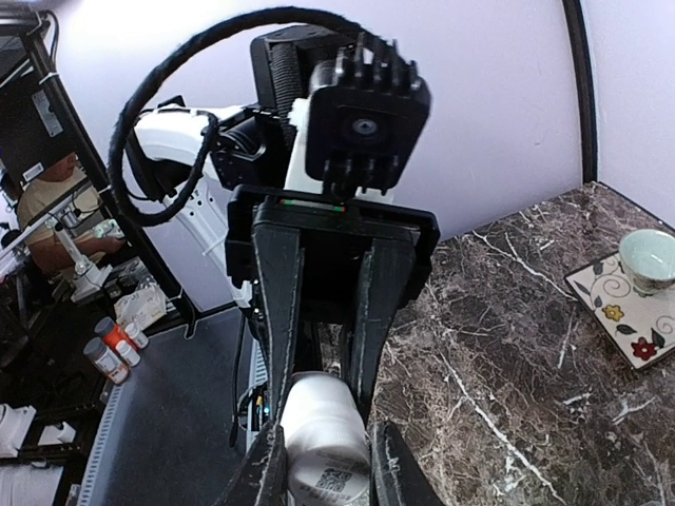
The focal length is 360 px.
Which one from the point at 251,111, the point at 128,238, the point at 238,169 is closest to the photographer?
the point at 238,169

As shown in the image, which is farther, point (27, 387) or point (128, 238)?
point (27, 387)

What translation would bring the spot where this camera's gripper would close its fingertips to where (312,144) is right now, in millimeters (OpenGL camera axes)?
(-5, 87, -19)

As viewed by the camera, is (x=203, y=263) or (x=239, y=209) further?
(x=203, y=263)

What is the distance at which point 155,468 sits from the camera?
0.48m

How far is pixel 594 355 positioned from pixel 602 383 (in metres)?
0.05

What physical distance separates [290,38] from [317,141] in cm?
11.0

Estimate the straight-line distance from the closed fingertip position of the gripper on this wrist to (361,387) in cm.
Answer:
3.4

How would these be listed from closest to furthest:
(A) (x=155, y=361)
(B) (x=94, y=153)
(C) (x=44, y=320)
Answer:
(B) (x=94, y=153)
(A) (x=155, y=361)
(C) (x=44, y=320)

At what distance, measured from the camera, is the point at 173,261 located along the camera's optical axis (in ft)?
2.40

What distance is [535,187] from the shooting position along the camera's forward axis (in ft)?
2.37

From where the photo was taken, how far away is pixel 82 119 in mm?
541

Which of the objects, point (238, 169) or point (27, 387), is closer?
point (238, 169)

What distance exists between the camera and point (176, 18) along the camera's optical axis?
484 mm

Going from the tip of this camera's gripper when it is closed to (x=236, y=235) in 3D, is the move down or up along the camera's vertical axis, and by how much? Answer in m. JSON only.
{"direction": "up", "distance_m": 0.061}

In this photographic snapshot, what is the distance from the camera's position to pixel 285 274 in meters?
0.14

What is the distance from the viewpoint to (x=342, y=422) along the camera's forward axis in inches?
3.80

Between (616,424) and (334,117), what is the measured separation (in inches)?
18.19

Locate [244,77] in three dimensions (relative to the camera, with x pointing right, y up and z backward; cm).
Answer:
(-14.2, 30.0, -55.5)

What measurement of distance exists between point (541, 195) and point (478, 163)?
201 millimetres

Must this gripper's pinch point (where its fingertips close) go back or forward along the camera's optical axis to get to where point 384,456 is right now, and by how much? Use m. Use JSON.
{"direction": "back", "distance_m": 0.019}

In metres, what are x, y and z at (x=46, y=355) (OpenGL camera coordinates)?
(-2.510, -0.911, -2.468)

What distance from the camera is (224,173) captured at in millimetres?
277

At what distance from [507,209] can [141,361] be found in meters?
0.90

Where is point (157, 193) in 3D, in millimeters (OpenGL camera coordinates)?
(-225, 80, -438)

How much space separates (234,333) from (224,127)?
20.32 inches

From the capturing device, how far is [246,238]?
0.553 ft
